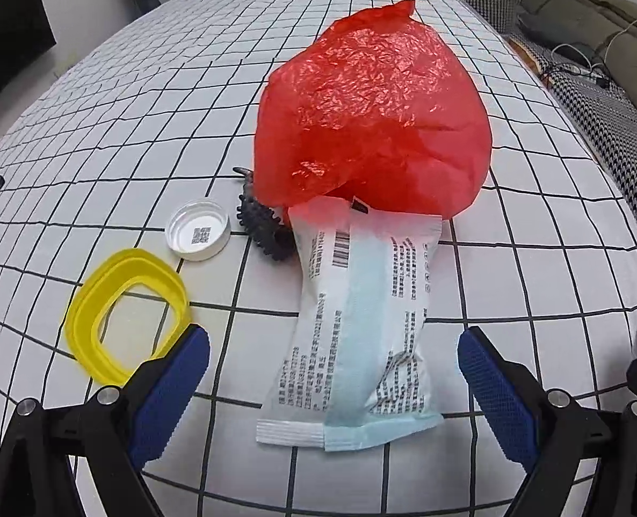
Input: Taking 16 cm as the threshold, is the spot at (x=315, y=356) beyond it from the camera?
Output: No.
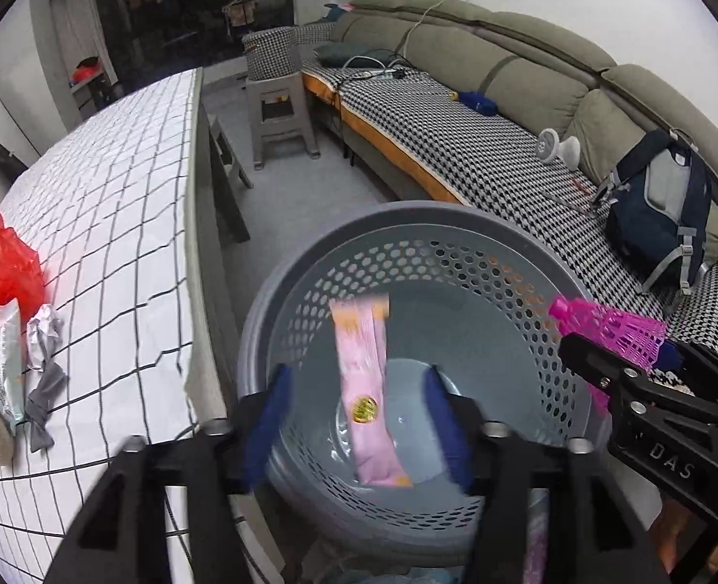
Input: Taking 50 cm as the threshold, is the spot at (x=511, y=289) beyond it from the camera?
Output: No.
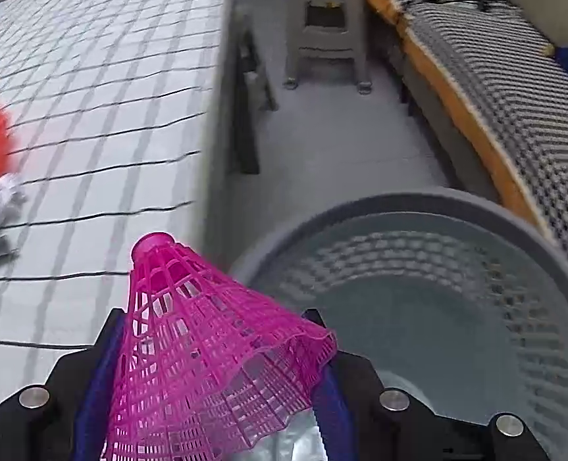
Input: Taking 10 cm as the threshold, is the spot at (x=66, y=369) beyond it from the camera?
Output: No.
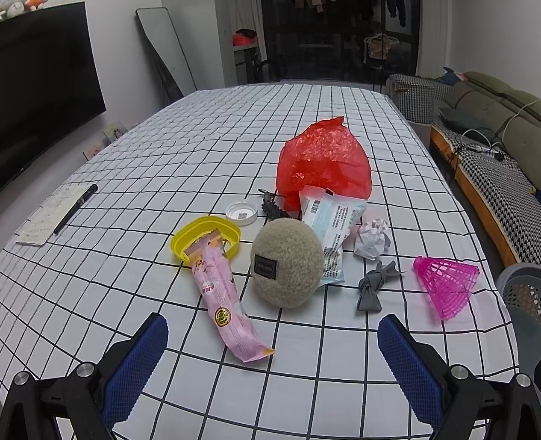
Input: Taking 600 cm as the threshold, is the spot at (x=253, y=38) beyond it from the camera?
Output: No.
